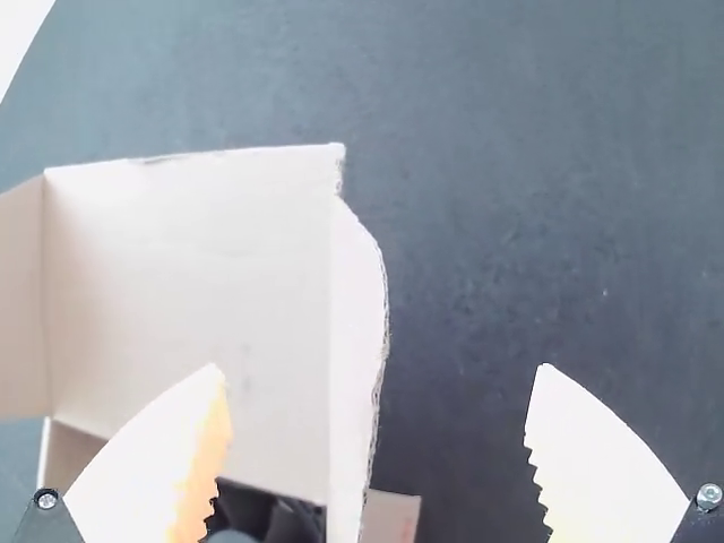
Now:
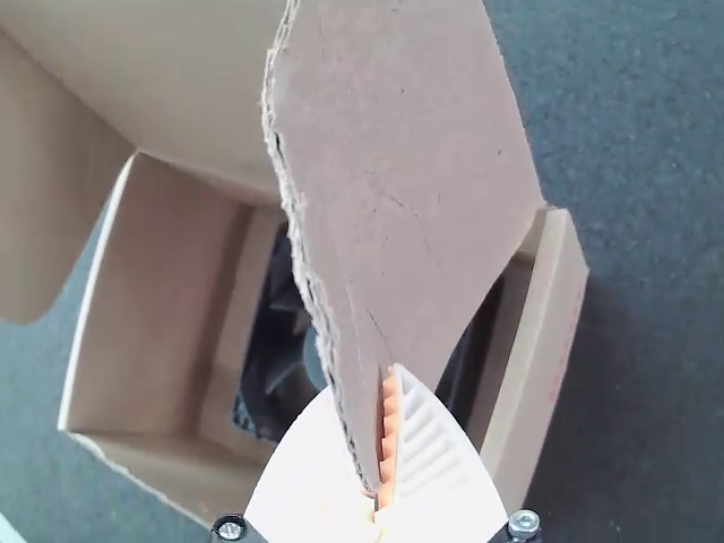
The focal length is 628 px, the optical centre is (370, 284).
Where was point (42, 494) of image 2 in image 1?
out of view
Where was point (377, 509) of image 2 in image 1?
out of view
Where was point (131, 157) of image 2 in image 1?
[50, 419]
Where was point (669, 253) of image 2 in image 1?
[494, 476]
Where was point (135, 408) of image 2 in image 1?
out of view
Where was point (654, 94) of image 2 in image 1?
[483, 327]
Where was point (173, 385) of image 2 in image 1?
out of view
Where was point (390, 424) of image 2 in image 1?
out of view
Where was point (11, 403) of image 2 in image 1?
out of view
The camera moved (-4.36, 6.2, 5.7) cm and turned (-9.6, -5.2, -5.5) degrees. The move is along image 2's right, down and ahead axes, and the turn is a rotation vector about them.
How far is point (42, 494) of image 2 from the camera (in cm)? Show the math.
In image 1: out of view, so can't triangulate
Depth ≈ 35.3 cm
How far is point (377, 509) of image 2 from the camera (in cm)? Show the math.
In image 1: out of view, so can't triangulate
Depth ≈ 10.9 cm
